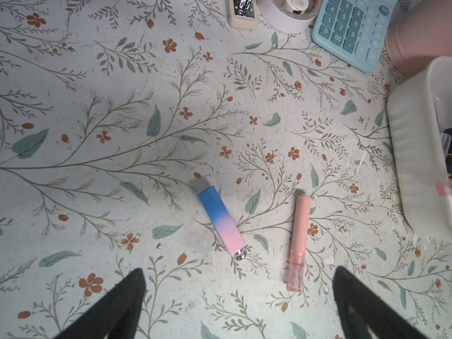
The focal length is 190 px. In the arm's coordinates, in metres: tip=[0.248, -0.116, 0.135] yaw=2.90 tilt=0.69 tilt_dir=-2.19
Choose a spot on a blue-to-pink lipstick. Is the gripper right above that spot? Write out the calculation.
Blue-to-pink lipstick: pixel (222, 223)
Where the gripper would land: (206, 237)
Offset right in the picture ≈ 0.014 m
Offset up in the picture ≈ 0.016 m
Picture right, in the arm's axes = (cos(yaw), sin(yaw)) = (cos(2.90), sin(2.90)) = (-0.971, 0.239)
Picture up, in the arm's axes = (-sin(yaw), cos(yaw)) = (-0.239, -0.971)
Move = offset right * picture right + offset up * picture up = 0.014 * (-0.971, 0.239) + 0.016 * (-0.239, -0.971) = (-0.017, -0.012) m
Goal = tip + move = (0.248, -0.116) + (-0.017, -0.012) = (0.231, -0.128) m
Distance to move = sqrt((-0.017)^2 + (-0.012)^2) = 0.021 m
Lined up (within 0.02 m)? 0.021 >= 0.02, so no
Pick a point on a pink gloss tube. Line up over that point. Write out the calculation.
Pink gloss tube: pixel (298, 241)
Where the gripper would land: (206, 237)
Offset right in the picture ≈ 0.108 m
Offset up in the picture ≈ -0.008 m
Picture right, in the arm's axes = (cos(yaw), sin(yaw)) = (cos(2.90), sin(2.90)) = (-0.971, 0.239)
Picture up, in the arm's axes = (-sin(yaw), cos(yaw)) = (-0.239, -0.971)
Move = offset right * picture right + offset up * picture up = 0.108 * (-0.971, 0.239) + (-0.008) * (-0.239, -0.971) = (-0.103, 0.034) m
Goal = tip + move = (0.248, -0.116) + (-0.103, 0.034) = (0.145, -0.082) m
Distance to move = sqrt((-0.103)^2 + 0.034^2) = 0.108 m
Lined up already (within 0.02 m)? 0.108 >= 0.02, so no
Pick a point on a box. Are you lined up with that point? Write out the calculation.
Box: pixel (418, 164)
Where the gripper would land: (206, 237)
Offset right in the picture ≈ 0.267 m
Offset up in the picture ≈ 0.079 m
Picture right, in the arm's axes = (cos(yaw), sin(yaw)) = (cos(2.90), sin(2.90)) = (-0.971, 0.239)
Picture up, in the arm's axes = (-sin(yaw), cos(yaw)) = (-0.239, -0.971)
Move = offset right * picture right + offset up * picture up = 0.267 * (-0.971, 0.239) + 0.079 * (-0.239, -0.971) = (-0.278, -0.013) m
Goal = tip + move = (0.248, -0.116) + (-0.278, -0.013) = (-0.030, -0.129) m
Distance to move = sqrt((-0.278)^2 + (-0.013)^2) = 0.278 m
Lined up (within 0.02 m)? 0.278 >= 0.02, so no
